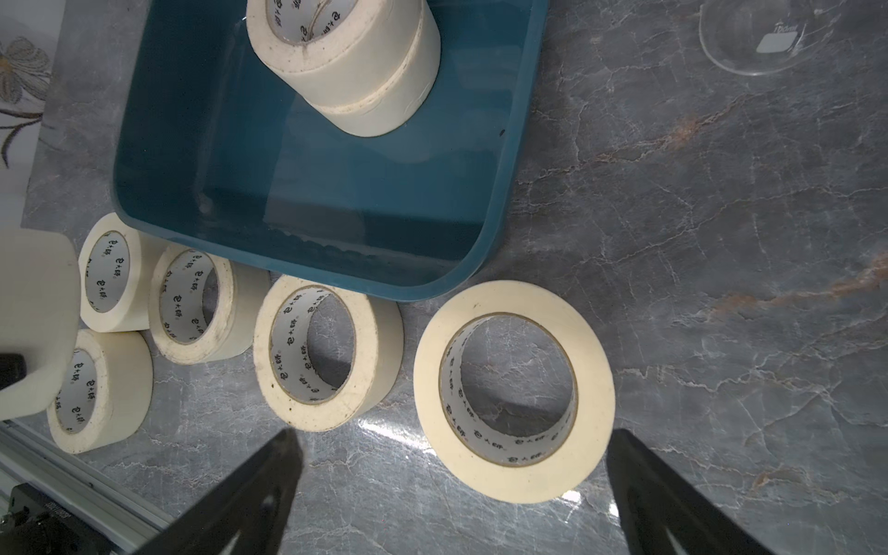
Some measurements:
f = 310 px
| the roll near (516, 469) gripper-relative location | Right 3.6 cm / down 8.1 cm / forward 4.6 cm |
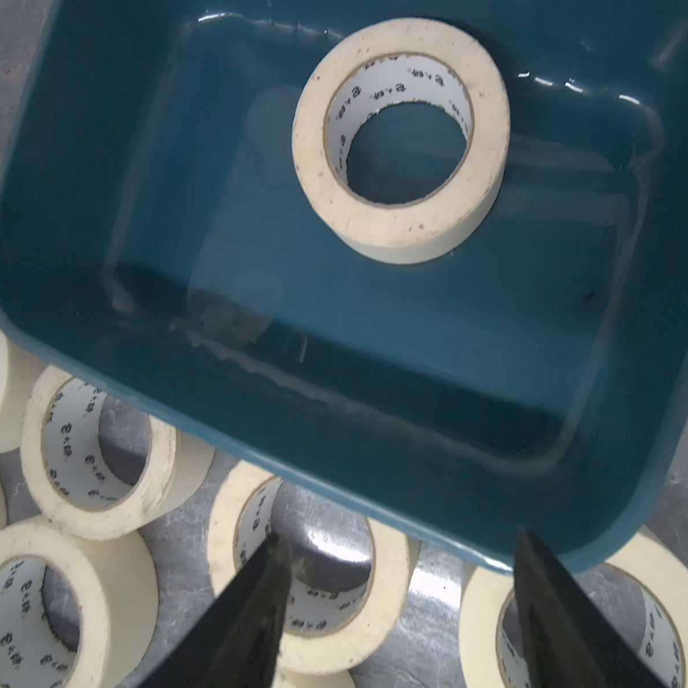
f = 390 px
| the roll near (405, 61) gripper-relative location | Right 0.3 cm / up 11.7 cm / forward 18.2 cm |
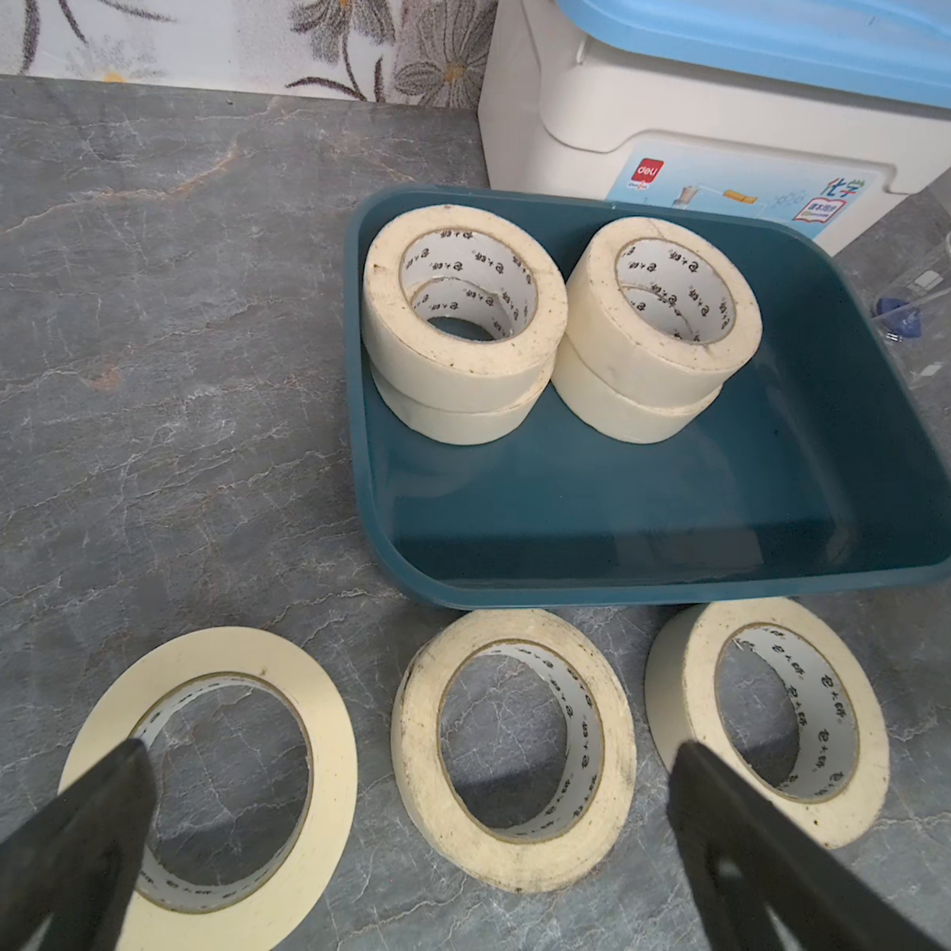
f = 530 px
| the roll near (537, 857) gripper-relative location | Right 5.6 cm / down 15.0 cm / forward 6.8 cm |
